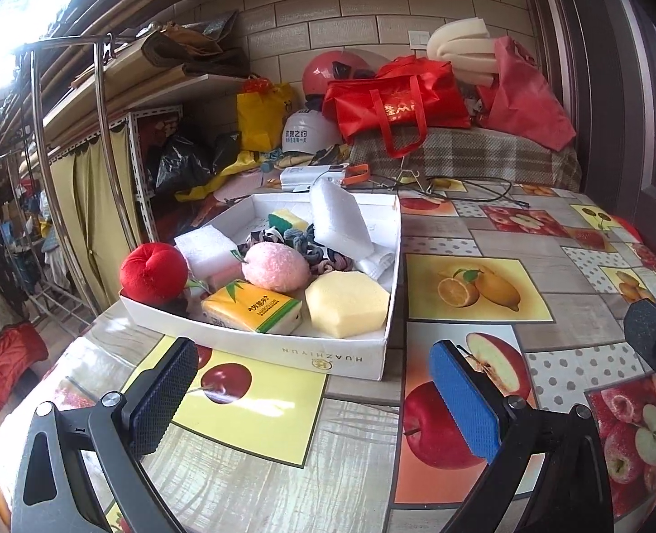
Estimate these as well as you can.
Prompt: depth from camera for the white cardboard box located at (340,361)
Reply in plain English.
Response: I'd estimate 17.0 cm.

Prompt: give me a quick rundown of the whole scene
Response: A white open box full of soft items sits on a table with a fruit-print cover, with black gripper jaws in the foreground. Behind it are helmets, red and yellow bags and some cables against a tiled wall. Metal racks and a green curtain are on the left.

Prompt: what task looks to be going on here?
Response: It looks like a gripper is picking or placing soft items at a white box, though nothing is clearly held right now.

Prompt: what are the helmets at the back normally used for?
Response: They protect the rider's head, usually on a scooter or motorbike.

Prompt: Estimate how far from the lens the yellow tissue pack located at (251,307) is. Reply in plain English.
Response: Roughly 20.5 cm from the viewpoint.

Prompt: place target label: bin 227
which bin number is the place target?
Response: bin 227

